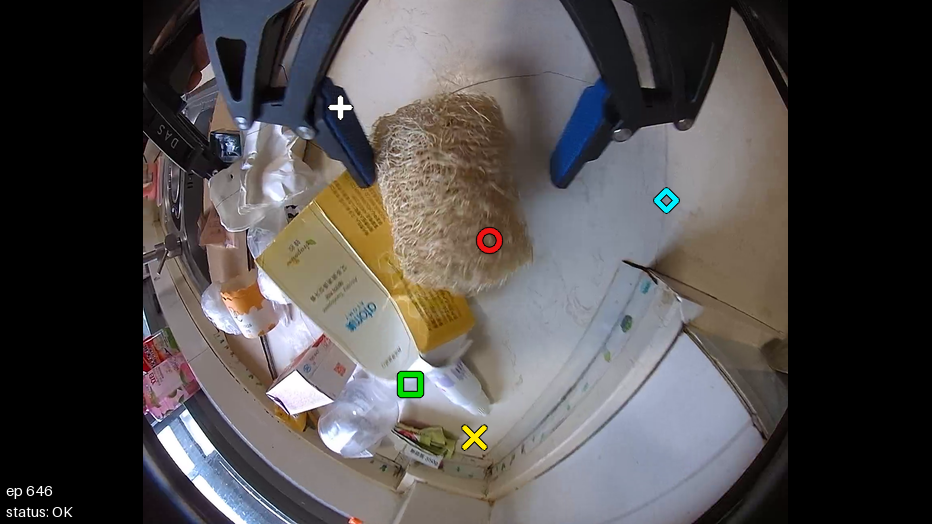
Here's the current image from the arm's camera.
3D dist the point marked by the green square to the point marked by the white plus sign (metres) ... 0.180
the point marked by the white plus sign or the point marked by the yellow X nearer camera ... point marked by the white plus sign
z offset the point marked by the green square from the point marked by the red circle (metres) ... 0.072
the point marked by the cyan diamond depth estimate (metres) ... 0.108
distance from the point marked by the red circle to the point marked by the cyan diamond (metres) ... 0.111
